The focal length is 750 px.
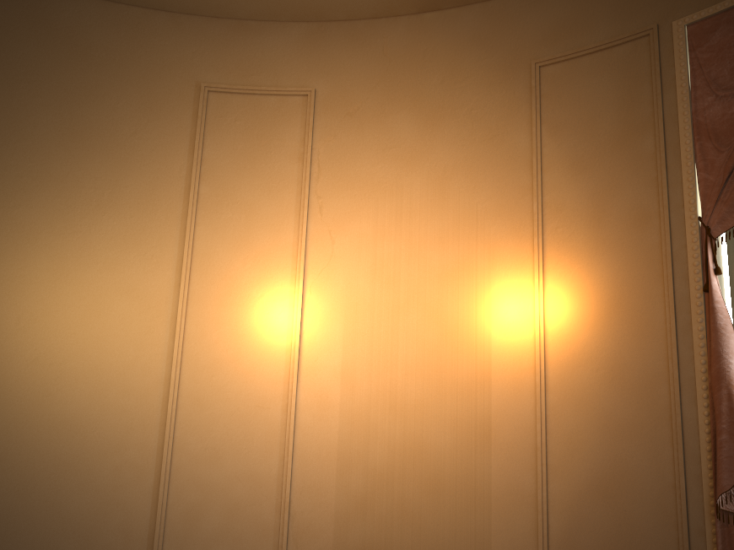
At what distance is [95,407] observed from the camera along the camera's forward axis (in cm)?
410

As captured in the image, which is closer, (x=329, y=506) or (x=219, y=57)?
(x=329, y=506)

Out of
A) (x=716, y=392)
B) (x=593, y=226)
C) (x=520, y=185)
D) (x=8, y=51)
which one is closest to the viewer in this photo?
(x=716, y=392)

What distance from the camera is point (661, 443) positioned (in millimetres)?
3386

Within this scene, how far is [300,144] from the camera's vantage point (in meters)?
4.61

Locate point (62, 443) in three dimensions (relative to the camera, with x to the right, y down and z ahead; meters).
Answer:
(-1.63, 0.90, 4.01)

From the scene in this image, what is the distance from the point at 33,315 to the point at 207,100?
1.64m

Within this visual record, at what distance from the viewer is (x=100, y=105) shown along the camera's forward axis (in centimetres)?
456

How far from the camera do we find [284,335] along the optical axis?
4.28 metres

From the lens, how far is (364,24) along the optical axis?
4.78 metres

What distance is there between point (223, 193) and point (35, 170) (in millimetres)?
1058

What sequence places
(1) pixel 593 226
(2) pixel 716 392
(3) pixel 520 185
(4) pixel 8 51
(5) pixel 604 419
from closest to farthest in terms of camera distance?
(2) pixel 716 392
(5) pixel 604 419
(1) pixel 593 226
(3) pixel 520 185
(4) pixel 8 51

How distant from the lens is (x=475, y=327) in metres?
4.03

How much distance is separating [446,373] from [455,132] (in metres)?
1.42

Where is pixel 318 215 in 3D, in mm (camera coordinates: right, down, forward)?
(-287, -352, 4469)

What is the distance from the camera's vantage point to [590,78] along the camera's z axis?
4088 millimetres

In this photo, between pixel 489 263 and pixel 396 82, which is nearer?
pixel 489 263

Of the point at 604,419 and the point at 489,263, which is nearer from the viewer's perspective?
the point at 604,419

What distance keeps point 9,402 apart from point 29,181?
1.25m

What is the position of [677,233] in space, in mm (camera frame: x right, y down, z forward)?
(1497, -201, 3579)

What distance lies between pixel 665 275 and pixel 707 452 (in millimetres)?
844

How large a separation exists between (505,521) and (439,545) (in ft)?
1.22

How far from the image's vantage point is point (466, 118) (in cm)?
440
